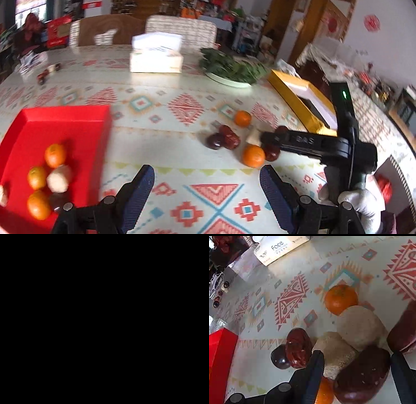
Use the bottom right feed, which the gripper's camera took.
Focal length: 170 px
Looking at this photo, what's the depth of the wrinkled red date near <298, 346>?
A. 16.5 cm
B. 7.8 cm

A. 16.5 cm

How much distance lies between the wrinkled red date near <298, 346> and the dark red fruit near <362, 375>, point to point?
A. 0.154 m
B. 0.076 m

B. 0.076 m

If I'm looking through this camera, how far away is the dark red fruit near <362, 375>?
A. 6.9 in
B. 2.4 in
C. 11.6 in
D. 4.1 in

D. 4.1 in

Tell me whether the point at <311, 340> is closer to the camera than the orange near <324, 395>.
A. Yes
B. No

B. No

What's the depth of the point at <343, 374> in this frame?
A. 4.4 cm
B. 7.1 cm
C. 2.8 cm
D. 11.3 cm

D. 11.3 cm

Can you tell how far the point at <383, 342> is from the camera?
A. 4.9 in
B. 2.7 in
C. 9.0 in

A. 4.9 in

